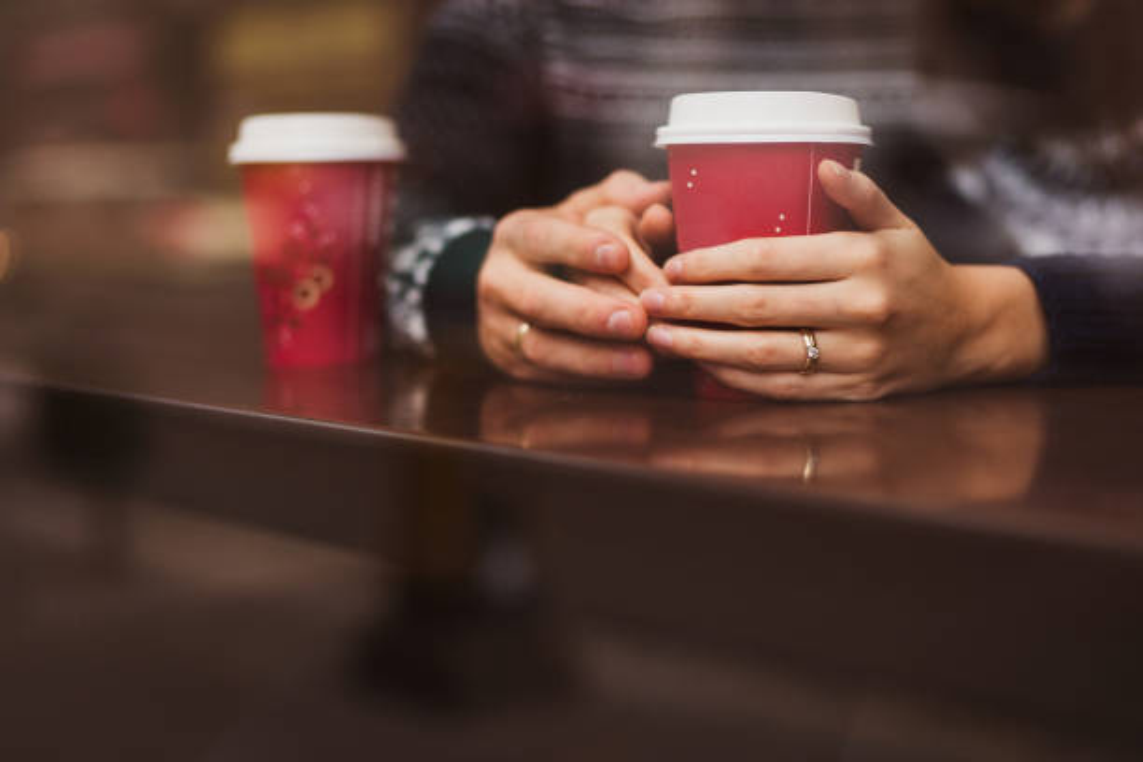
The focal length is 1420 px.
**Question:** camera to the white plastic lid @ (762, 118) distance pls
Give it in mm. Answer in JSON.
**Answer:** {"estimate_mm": 602}

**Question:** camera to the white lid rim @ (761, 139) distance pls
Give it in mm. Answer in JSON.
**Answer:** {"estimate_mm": 601}

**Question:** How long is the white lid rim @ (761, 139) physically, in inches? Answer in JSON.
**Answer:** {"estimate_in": 3.6}

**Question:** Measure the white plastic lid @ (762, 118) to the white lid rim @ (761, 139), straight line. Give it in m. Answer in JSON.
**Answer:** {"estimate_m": 0.009}

